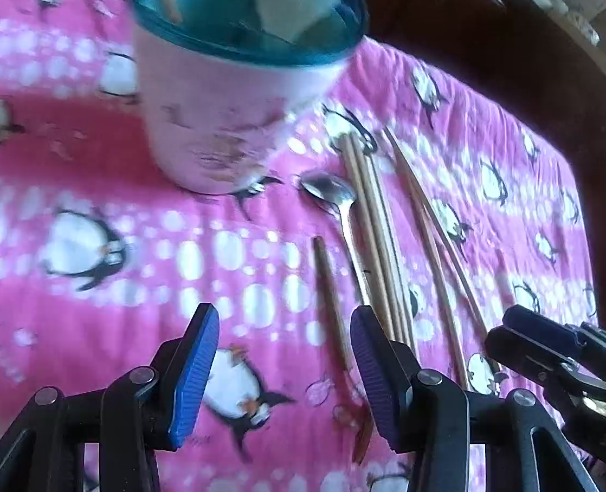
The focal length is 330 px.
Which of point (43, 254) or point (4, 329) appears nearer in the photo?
point (4, 329)

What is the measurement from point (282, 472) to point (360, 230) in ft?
0.550

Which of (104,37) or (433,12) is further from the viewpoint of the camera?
(433,12)

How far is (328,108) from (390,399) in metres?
0.256

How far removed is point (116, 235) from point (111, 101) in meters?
0.112

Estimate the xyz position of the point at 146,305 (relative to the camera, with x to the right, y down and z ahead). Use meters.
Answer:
(-0.082, 0.032, 0.160)

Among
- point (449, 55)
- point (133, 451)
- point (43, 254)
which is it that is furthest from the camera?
point (449, 55)

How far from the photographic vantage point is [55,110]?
0.581ft

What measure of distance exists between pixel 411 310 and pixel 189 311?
0.474ft

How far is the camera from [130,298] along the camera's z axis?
158mm

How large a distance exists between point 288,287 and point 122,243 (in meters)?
0.100

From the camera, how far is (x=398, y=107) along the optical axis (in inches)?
11.60

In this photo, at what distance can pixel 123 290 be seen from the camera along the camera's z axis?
0.158m

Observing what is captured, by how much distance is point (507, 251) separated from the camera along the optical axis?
30.4 centimetres

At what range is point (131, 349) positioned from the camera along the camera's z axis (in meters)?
0.147

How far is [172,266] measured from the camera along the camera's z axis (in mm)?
174

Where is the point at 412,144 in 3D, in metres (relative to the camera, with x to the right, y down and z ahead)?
(0.109, -0.099, 0.306)

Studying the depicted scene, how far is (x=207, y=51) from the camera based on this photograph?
0.338 feet

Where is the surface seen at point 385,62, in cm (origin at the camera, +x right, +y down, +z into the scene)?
(8.1, -17.5, 27.9)

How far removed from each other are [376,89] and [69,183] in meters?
0.267

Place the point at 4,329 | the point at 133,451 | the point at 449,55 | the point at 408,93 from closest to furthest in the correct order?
the point at 133,451 → the point at 4,329 → the point at 408,93 → the point at 449,55

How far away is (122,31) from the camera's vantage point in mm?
204

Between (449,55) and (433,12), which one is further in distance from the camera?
(449,55)
